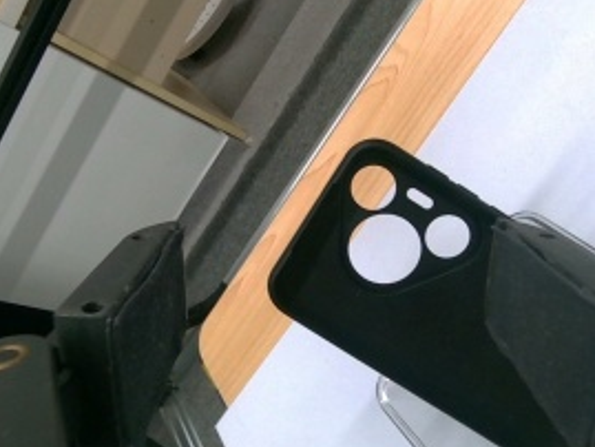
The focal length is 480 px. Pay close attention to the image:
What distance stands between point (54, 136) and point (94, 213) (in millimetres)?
250

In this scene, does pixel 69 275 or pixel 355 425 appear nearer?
pixel 355 425

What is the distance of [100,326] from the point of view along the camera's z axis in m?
0.07

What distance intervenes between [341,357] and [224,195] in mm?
1230

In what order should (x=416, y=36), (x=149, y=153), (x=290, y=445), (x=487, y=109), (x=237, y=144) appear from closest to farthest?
(x=487, y=109) < (x=290, y=445) < (x=416, y=36) < (x=149, y=153) < (x=237, y=144)

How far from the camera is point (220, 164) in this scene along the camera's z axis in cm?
147.2

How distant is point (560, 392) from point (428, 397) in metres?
0.13

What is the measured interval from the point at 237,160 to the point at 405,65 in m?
1.16

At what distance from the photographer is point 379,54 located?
4.049ft

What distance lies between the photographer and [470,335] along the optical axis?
19.6cm

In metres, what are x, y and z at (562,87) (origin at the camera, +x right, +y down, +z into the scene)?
(0.145, -0.074, 0.264)

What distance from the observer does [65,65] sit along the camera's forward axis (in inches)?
43.08

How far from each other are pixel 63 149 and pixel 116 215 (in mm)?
252

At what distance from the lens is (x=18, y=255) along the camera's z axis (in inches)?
50.11

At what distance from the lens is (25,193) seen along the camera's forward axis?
119.6cm

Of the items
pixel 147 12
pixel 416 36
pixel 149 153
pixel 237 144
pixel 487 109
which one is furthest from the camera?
pixel 237 144

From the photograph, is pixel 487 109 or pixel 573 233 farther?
pixel 487 109

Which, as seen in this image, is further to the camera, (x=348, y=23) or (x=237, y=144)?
(x=237, y=144)

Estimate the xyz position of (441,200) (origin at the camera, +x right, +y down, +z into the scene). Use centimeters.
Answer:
(5.5, -0.9, 18.6)

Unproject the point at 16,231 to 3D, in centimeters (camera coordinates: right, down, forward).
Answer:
(-73.7, 2.1, 123.7)

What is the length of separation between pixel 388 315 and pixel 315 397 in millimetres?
146

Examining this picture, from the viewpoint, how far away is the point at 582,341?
0.239 feet

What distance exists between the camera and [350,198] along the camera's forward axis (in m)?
0.19
